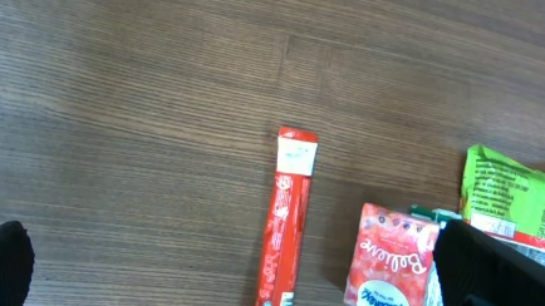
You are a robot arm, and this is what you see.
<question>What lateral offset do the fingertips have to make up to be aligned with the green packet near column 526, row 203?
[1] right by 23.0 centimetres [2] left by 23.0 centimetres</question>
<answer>[1]</answer>
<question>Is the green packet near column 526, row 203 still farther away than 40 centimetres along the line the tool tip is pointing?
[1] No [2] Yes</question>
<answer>[1]</answer>
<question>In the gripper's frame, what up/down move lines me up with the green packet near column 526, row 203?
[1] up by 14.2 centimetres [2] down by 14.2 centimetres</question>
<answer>[2]</answer>
